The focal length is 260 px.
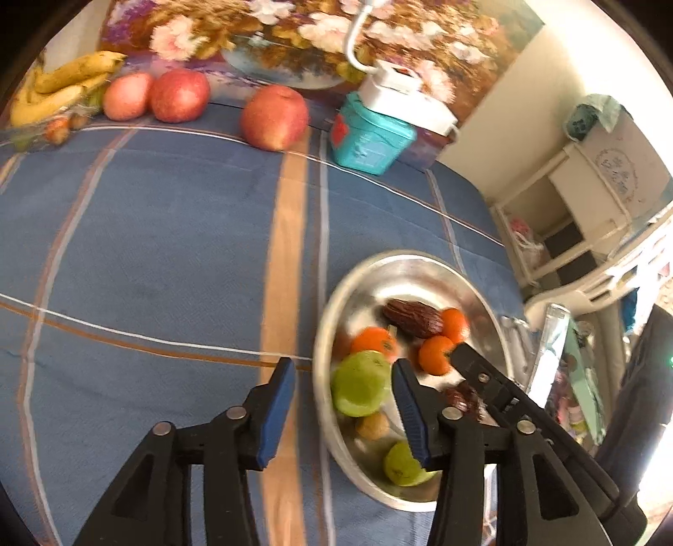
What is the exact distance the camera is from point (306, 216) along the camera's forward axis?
22.6 cm

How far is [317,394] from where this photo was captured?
0.479 ft

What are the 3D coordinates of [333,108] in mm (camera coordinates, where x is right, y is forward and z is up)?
(-10, 287, 255)

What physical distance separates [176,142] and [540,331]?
475 mm

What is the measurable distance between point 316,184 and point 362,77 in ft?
0.586

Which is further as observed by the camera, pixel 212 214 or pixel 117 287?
pixel 212 214

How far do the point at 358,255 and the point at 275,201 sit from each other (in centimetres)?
9.1

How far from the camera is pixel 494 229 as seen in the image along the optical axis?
44.3cm

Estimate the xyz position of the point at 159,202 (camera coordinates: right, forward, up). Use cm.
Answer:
(-15.3, 16.9, 7.9)

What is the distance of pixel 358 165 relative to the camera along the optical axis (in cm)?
29.3

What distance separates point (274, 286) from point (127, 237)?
131 mm

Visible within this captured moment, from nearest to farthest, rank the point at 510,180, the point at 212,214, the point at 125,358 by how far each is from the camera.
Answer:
the point at 125,358 < the point at 212,214 < the point at 510,180

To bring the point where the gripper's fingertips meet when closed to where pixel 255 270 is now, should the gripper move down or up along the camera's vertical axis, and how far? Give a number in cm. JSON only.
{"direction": "up", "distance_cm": 5.3}

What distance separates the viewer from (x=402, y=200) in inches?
12.42

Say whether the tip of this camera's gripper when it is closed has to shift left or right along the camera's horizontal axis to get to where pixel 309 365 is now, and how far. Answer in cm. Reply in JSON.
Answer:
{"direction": "left", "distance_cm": 2.2}

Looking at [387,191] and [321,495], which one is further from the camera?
[387,191]

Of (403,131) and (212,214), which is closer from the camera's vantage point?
(212,214)

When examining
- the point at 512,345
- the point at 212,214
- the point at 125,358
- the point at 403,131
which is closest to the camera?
the point at 125,358

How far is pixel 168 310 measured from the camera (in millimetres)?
150

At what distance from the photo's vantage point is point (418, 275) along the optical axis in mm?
245

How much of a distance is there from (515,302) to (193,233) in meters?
0.460

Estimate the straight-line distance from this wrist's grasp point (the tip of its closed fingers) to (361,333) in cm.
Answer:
6.0

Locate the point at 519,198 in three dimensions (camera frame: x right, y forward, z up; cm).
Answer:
(42.7, 47.6, 23.1)

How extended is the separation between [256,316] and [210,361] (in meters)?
0.047

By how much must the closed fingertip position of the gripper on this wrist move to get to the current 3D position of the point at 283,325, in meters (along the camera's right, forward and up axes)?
(-0.041, 0.055, 0.012)

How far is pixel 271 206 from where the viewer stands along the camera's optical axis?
21.4 cm

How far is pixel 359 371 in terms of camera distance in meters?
0.148
